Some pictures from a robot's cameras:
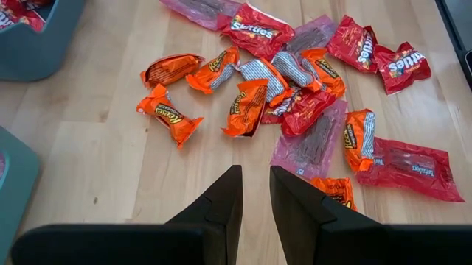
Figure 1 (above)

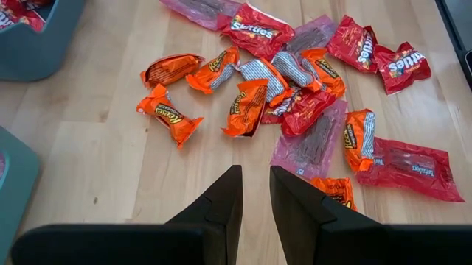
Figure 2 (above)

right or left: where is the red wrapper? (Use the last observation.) Right
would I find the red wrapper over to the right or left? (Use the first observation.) Right
